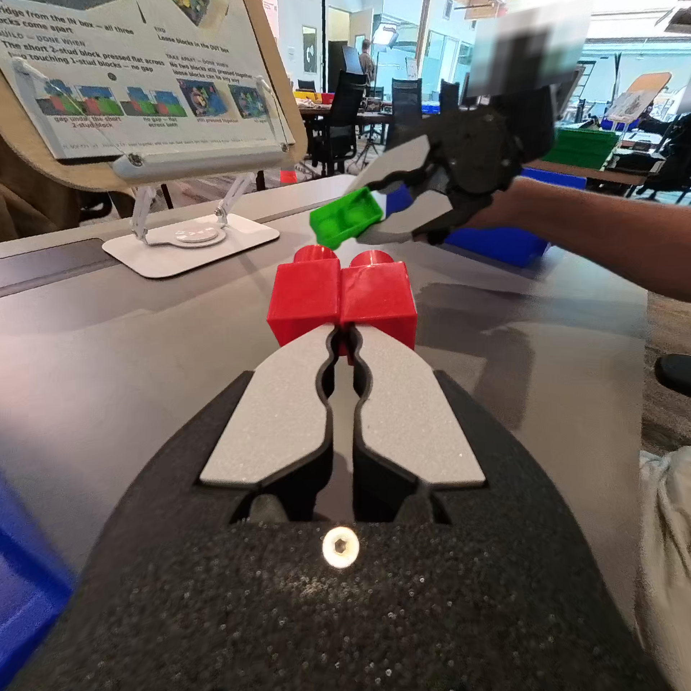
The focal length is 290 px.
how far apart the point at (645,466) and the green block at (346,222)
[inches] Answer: 18.3 inches.
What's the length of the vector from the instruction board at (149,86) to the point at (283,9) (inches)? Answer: 275.4 inches.
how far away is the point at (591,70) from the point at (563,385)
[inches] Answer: 273.1 inches.
